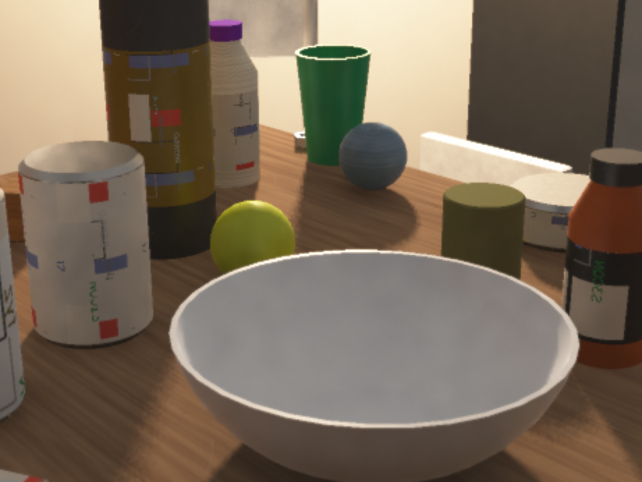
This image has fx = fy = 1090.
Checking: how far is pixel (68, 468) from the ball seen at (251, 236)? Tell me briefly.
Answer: Close to 22.2cm.
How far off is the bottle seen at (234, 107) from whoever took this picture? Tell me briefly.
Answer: It's roughly 90.2cm from the lens.
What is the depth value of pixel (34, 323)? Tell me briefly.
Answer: That's 65.5cm.
